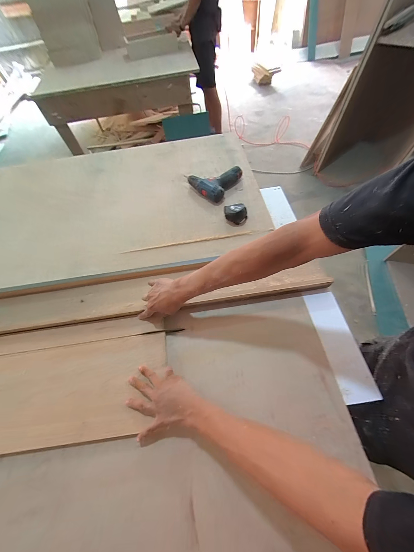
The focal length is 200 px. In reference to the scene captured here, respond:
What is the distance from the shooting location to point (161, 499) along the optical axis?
1.280ft

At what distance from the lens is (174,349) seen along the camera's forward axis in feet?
1.725

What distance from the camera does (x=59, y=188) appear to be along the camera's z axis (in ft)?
2.791

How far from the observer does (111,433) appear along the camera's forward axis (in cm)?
44.1

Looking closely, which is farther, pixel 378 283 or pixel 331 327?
pixel 378 283

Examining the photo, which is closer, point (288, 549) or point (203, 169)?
point (288, 549)

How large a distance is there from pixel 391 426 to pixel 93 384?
65.2 centimetres

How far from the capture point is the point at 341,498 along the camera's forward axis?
22.0 cm

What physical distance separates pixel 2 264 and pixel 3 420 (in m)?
0.478

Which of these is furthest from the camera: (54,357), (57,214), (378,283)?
(378,283)

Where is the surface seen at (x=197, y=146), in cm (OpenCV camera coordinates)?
(-4.4, -60.7, 95.2)

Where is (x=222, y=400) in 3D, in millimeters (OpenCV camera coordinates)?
(36, 288, 472)

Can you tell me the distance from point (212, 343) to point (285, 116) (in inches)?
97.94

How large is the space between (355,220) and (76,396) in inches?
25.36

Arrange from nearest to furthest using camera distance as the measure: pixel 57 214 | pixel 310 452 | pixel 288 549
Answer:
pixel 310 452 → pixel 288 549 → pixel 57 214

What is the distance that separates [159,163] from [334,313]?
0.875 meters

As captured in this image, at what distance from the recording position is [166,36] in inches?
64.79

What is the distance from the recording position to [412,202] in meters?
0.221

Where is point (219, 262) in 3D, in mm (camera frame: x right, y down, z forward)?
(24, -27, 400)

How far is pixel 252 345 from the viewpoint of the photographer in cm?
53.1

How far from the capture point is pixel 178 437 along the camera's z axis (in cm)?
44.6

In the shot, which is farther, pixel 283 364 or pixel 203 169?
pixel 203 169

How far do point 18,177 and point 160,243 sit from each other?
77.7cm
